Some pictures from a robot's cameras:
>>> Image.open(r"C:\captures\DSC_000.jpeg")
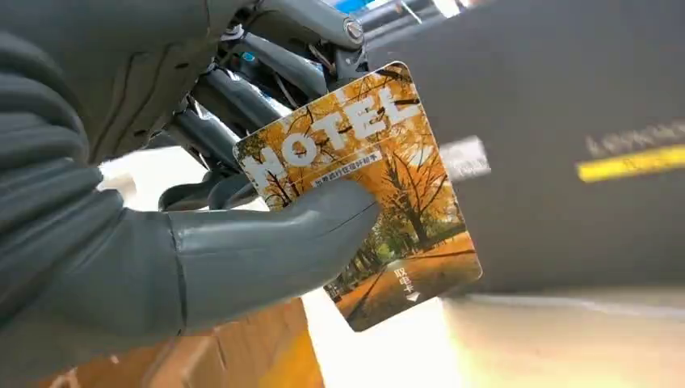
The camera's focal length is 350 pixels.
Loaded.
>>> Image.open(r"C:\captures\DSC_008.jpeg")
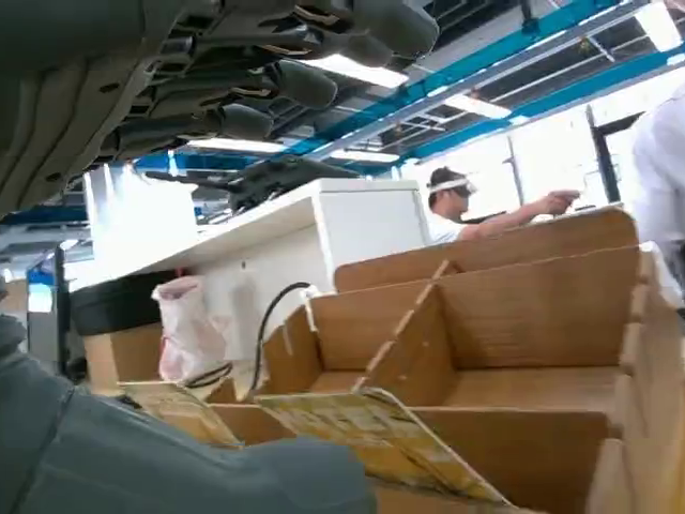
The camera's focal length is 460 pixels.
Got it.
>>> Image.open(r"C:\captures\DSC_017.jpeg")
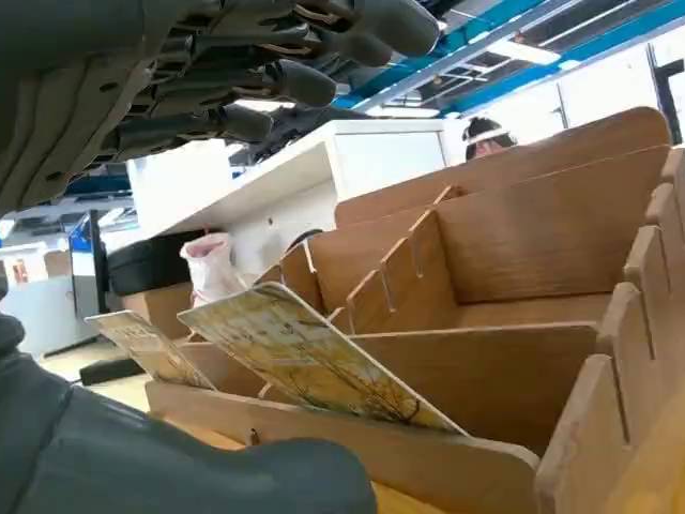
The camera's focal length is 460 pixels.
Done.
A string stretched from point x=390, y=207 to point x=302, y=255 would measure 57 millimetres.
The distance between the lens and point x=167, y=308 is 951 millimetres.
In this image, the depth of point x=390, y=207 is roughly 259 millimetres.
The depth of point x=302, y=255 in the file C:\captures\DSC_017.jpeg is 267 millimetres.
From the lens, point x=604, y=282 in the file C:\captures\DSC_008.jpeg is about 196 millimetres away.
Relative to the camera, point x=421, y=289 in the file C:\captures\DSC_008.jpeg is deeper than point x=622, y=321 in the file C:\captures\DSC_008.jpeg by 50 millimetres.
